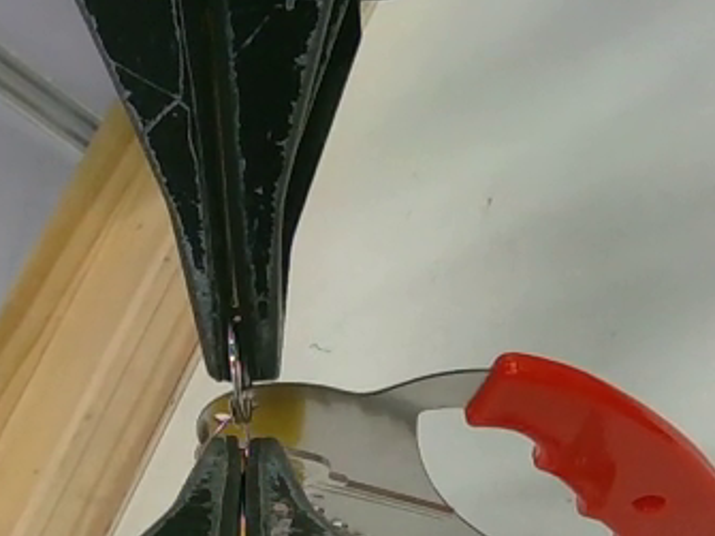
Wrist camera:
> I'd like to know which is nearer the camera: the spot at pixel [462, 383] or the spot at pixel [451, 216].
the spot at pixel [462, 383]
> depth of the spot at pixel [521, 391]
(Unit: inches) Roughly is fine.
6 inches
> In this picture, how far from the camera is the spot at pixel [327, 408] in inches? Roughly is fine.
7 inches
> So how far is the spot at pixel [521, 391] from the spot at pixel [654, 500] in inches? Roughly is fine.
2 inches
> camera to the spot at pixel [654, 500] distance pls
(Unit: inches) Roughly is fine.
7 inches
